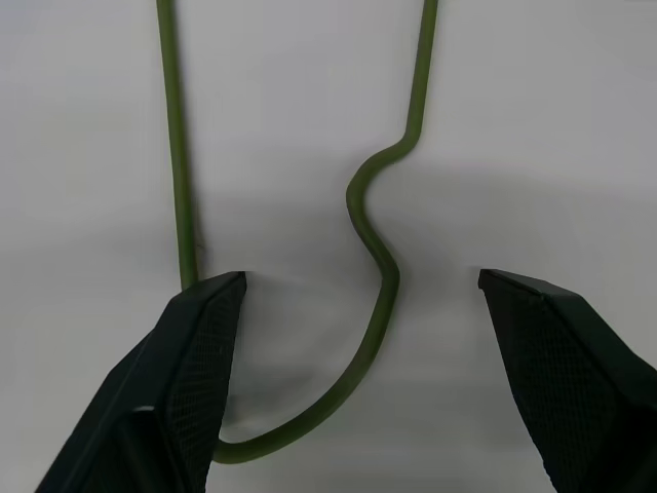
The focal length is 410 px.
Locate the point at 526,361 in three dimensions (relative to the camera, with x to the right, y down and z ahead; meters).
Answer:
(0.040, 0.023, 0.079)

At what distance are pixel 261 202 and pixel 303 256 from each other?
0.017 m

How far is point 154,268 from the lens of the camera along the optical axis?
98 millimetres

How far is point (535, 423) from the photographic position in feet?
0.248

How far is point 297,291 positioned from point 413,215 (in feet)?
0.114

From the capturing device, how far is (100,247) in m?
0.097

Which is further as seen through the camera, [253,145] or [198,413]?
[253,145]

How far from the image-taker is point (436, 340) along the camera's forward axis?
0.327ft

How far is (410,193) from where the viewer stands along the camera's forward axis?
0.102 metres

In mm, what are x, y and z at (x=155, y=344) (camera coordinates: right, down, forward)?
(-27, 16, 64)

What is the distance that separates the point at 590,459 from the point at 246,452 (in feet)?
0.221

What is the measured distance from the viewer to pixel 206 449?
7.1cm

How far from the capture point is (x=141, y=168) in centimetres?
9.8

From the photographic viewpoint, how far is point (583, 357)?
6.3 cm

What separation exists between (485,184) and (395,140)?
0.085 feet

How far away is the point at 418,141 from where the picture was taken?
0.103 metres

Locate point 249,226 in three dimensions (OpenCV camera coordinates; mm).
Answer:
(-19, -5, 100)

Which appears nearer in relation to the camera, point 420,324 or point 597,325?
point 597,325

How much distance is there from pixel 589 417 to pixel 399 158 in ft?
0.220

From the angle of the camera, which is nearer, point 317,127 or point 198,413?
point 198,413

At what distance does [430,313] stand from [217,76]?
8.0 centimetres
